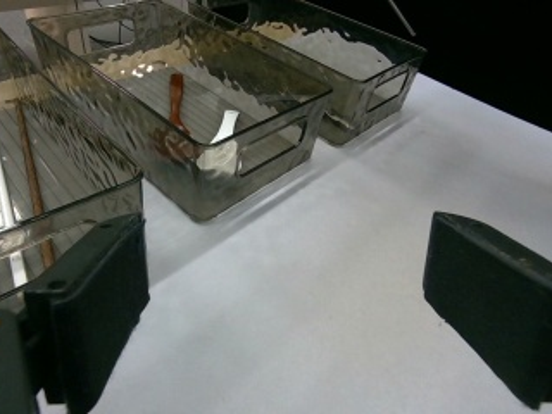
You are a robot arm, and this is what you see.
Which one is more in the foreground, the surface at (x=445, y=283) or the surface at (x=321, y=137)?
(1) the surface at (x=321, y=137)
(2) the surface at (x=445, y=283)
2

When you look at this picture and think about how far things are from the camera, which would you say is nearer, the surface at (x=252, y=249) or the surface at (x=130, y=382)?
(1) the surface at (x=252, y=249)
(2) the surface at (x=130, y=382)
2

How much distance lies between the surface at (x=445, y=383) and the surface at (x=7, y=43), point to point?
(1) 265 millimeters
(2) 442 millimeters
2

